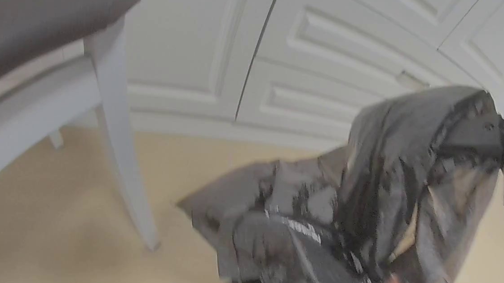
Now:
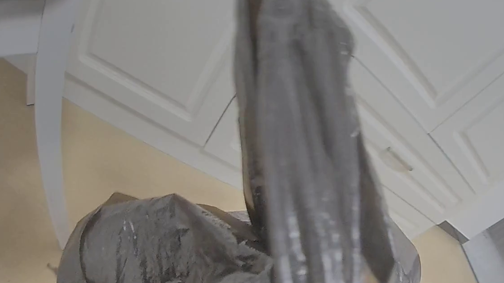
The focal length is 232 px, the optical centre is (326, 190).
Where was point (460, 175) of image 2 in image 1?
[475, 80]
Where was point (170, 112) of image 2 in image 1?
[196, 100]
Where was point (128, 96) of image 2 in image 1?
[152, 101]
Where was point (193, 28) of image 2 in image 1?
[194, 20]
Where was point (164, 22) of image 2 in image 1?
[163, 24]
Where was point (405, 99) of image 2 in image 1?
[409, 24]
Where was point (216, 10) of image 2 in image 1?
out of view
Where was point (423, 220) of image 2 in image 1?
hidden
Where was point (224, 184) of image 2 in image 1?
[265, 144]
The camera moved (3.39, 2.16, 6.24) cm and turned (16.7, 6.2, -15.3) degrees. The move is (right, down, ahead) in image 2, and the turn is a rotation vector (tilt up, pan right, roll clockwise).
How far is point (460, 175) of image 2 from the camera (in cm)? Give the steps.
In image 1: (475, 80)
Lens distortion: too large to triangulate
Depth by eye ≈ 65.3 cm
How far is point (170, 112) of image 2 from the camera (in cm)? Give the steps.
In image 1: (196, 100)
Lens distortion: too large to triangulate
Depth by eye ≈ 42.8 cm
